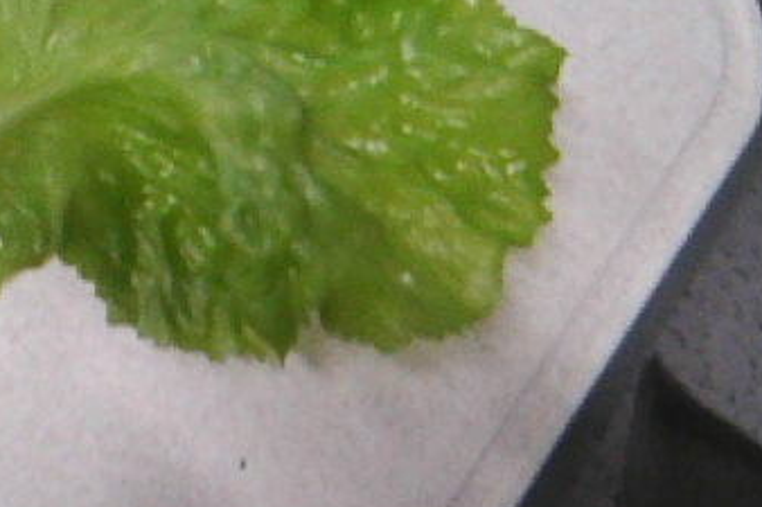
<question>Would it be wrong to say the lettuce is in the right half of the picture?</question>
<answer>yes</answer>
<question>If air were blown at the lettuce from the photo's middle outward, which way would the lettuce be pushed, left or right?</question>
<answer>left</answer>
